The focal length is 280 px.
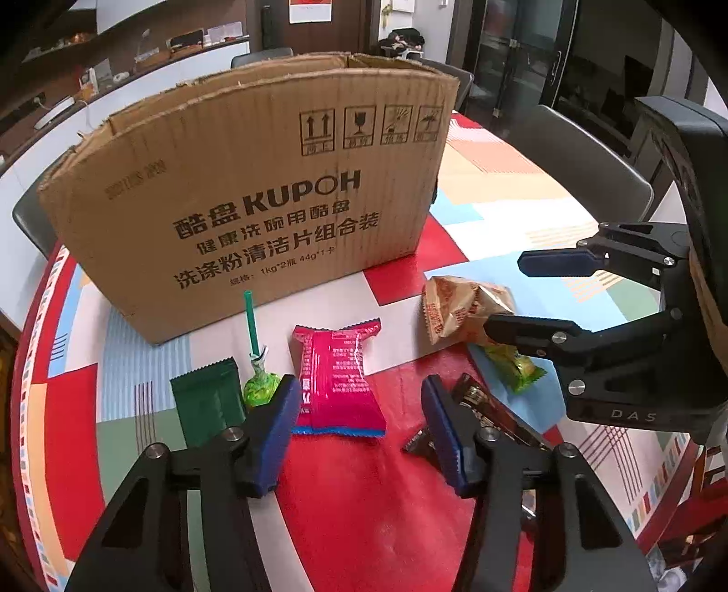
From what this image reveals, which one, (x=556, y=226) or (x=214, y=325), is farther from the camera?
(x=556, y=226)

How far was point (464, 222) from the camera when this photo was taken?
270 mm

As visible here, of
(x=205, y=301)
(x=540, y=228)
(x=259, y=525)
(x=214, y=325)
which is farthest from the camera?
(x=540, y=228)

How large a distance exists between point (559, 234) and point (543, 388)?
0.726 ft

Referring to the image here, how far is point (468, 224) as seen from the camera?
26.8 cm

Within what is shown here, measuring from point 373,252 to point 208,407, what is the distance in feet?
0.515

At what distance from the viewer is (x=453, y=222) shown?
0.880ft

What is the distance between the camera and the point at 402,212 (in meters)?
0.183

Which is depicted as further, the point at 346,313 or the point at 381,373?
the point at 346,313

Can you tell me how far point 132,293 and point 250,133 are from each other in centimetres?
11.5

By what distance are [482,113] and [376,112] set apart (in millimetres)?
1898

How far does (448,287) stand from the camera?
0.599 ft

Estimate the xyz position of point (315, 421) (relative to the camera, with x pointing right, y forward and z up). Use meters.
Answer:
(-0.025, 0.144, -0.061)

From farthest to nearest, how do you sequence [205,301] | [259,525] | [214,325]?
[214,325] → [205,301] → [259,525]

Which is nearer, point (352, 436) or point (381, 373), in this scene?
point (352, 436)

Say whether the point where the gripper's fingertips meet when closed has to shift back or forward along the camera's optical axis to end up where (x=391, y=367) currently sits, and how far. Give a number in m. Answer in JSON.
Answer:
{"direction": "forward", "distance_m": 0.049}

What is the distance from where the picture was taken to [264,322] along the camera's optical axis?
0.633 ft

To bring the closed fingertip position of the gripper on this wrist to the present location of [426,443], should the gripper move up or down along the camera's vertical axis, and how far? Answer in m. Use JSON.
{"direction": "down", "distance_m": 0.040}

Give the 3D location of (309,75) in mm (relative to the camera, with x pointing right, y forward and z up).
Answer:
(-21, 85, 98)

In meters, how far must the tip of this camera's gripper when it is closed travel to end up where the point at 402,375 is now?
0.054

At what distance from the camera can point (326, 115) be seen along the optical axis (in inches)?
4.11

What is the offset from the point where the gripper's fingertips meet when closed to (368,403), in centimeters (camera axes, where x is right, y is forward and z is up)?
(0.4, 1.0, -1.4)

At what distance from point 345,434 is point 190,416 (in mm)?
99

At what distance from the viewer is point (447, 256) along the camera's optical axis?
0.782 ft

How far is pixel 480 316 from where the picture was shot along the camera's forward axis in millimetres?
163

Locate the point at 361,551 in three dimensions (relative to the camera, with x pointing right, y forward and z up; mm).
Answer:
(1, 114, -135)
